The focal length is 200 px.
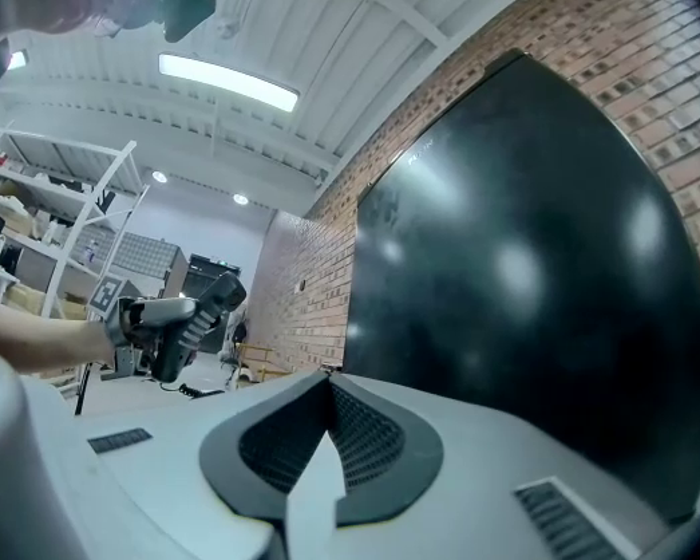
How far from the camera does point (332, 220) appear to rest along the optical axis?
1.621 meters

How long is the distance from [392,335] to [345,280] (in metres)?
0.957

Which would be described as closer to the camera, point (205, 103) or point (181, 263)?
point (205, 103)

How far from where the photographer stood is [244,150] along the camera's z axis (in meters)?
1.972

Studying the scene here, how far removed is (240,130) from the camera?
5.232 ft

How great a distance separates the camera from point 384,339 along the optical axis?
251 mm

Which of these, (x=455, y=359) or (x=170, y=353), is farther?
(x=170, y=353)

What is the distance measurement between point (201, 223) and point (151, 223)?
1.205 m

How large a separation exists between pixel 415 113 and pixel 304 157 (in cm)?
135.7

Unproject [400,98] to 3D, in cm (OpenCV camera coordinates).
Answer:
(39.4, -130.5, 115.2)

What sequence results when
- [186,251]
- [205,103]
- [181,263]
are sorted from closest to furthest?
[205,103] < [181,263] < [186,251]

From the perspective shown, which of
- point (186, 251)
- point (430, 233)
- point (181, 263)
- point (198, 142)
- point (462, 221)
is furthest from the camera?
point (186, 251)

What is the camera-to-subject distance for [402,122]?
1.081 meters

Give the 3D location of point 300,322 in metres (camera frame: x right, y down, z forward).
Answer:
(-0.409, 0.353, 1.632)

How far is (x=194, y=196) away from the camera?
12.480 ft

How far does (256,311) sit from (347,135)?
357.9 cm

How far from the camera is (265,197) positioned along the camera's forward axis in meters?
2.333

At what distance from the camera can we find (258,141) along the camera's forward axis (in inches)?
74.71

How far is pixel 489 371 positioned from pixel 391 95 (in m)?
2.145

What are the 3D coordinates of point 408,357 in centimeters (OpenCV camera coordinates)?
(6.4, 8.3, 20.9)

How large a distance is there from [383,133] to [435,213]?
4.666ft

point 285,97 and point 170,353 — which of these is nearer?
point 170,353

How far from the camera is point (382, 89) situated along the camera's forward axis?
53.89 inches
